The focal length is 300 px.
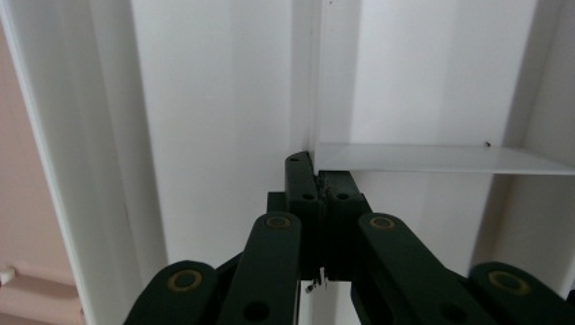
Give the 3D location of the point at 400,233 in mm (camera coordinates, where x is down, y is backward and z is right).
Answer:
(17, -69, 27)

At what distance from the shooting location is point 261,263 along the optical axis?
0.060 metres

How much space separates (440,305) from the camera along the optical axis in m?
0.049

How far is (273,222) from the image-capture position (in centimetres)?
7.4

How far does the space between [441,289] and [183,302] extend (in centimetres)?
4.6

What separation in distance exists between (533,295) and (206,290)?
59mm

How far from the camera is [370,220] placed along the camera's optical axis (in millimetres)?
75

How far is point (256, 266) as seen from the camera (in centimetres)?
5.9

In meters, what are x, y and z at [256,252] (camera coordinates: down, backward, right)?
(0.019, -0.063, -0.007)

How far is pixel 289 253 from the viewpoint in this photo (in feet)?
0.208

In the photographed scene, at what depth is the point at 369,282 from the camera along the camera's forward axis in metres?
0.071

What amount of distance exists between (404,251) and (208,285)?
4.1 cm

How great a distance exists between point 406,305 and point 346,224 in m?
0.031

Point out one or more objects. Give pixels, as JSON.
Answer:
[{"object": "divider", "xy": [419, 159]}]

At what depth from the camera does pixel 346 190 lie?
0.282ft
